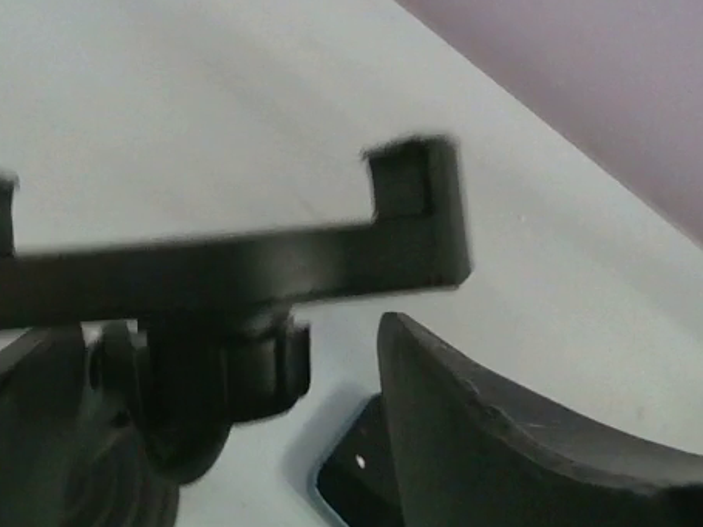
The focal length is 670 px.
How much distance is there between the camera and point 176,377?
9.5 cm

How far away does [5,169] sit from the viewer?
31.0 centimetres

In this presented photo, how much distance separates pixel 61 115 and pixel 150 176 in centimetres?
6.0

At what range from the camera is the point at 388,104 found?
0.49 m

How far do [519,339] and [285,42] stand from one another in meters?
0.26

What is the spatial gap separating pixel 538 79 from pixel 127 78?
0.41 m

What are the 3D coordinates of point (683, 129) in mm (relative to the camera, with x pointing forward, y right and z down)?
(637, 288, -120)

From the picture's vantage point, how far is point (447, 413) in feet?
0.33

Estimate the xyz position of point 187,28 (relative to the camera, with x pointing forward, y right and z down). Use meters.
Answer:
(0.427, -0.109, -0.156)

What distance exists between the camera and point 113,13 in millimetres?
400

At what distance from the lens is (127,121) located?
365 millimetres

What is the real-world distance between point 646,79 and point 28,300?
0.63 meters

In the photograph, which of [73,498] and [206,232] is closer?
[73,498]

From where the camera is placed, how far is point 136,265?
0.281ft

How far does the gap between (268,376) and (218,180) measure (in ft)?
0.97

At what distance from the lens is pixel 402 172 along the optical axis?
10.4cm

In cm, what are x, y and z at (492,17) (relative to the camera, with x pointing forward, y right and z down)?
(62.8, 12.5, -22.5)

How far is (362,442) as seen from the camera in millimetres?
333

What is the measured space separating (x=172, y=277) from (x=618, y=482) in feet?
0.18

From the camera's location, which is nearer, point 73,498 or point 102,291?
point 102,291

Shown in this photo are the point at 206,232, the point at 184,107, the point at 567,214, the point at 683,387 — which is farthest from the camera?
the point at 567,214

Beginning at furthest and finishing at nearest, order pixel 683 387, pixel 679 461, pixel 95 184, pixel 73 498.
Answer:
pixel 683 387, pixel 95 184, pixel 73 498, pixel 679 461

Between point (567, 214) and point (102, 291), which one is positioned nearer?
point (102, 291)
